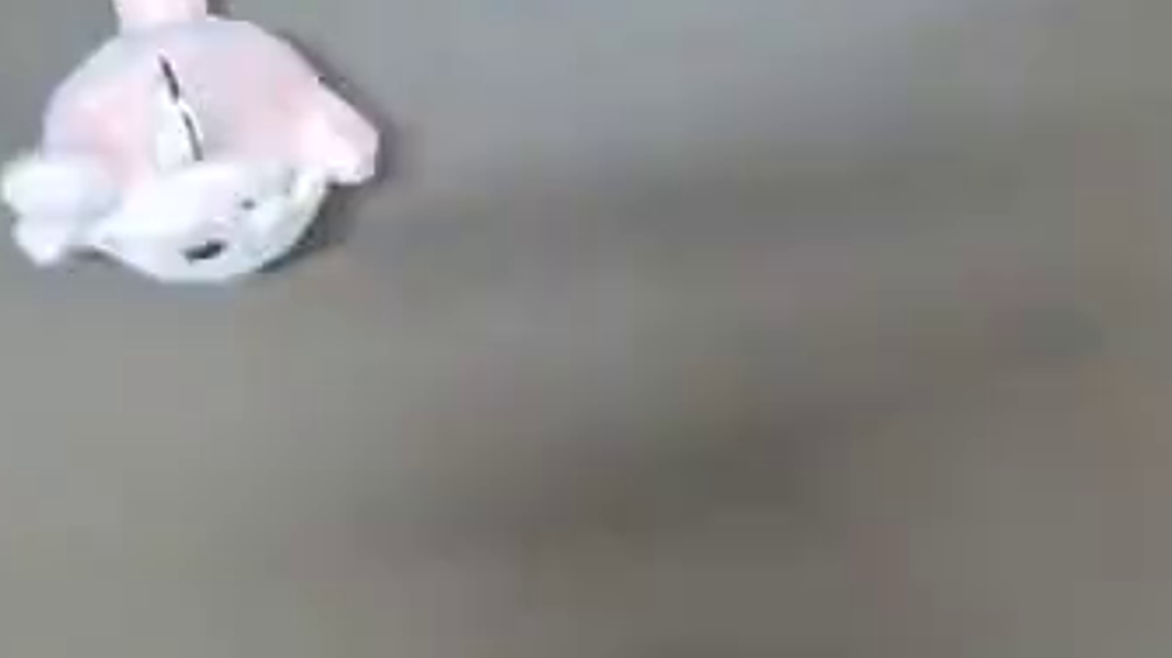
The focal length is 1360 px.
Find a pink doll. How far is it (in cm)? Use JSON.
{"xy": [194, 152], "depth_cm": 37.5}
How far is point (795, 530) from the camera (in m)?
0.488
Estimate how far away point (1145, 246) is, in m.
0.460
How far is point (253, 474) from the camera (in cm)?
47.2
